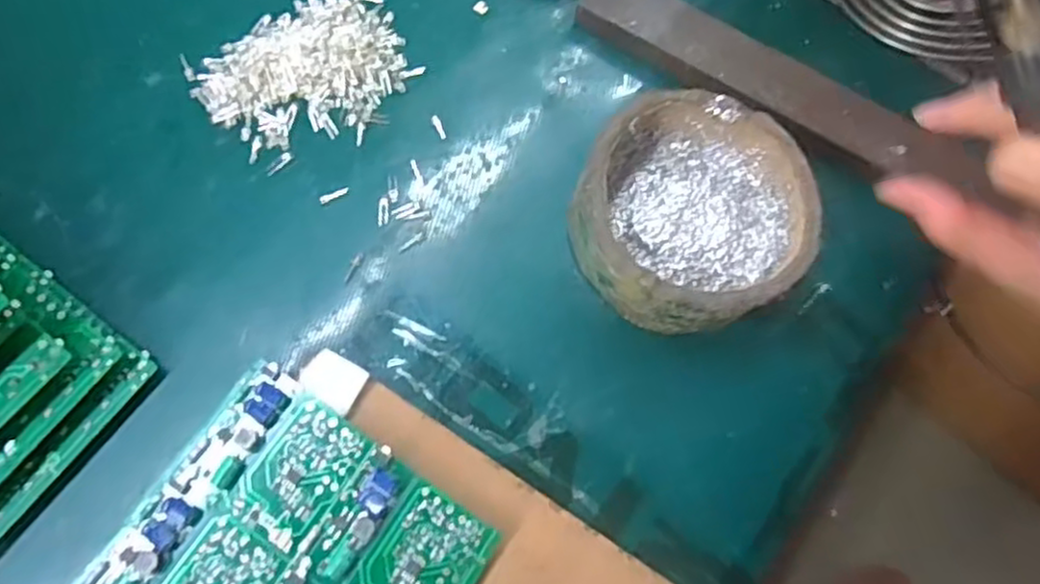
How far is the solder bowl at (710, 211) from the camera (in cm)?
28.7
